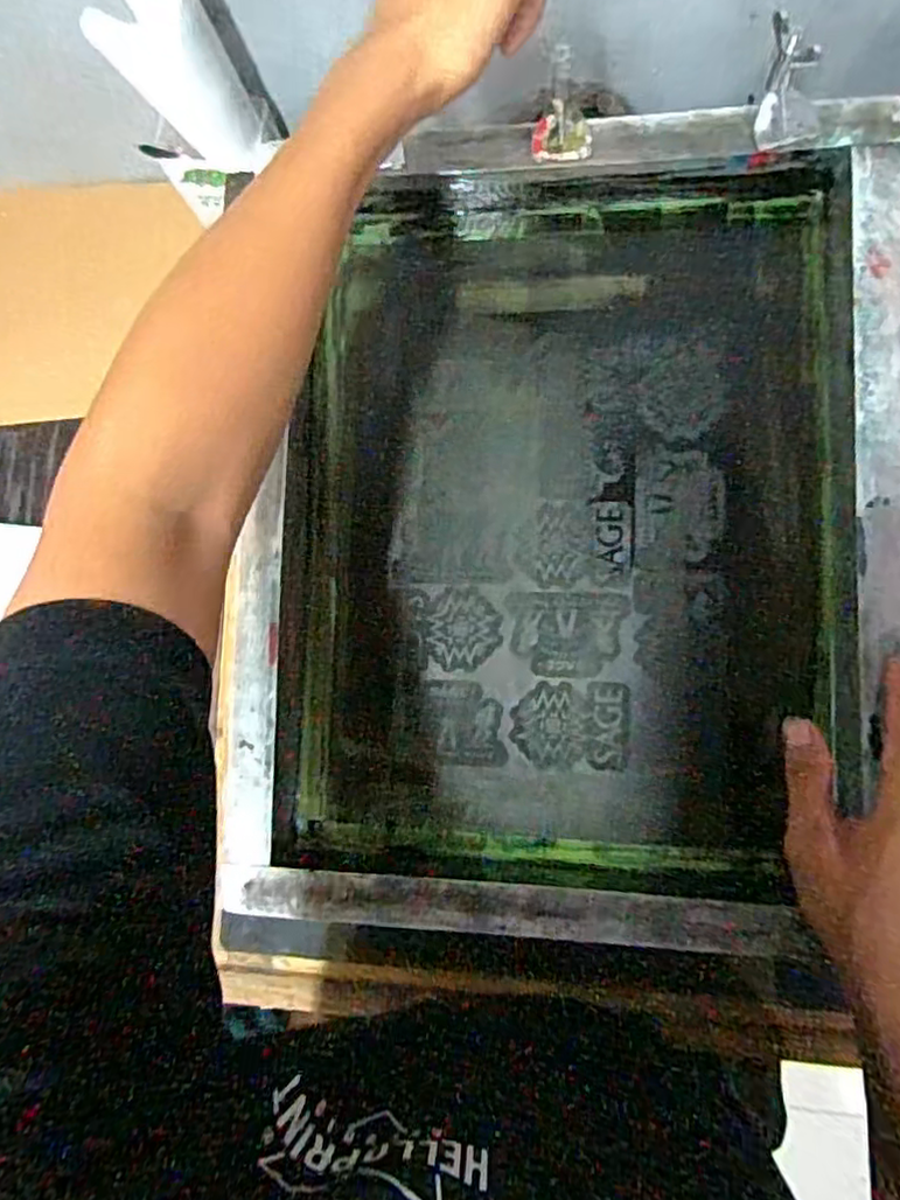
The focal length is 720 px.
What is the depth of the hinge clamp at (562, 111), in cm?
45.0
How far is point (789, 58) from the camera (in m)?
0.419
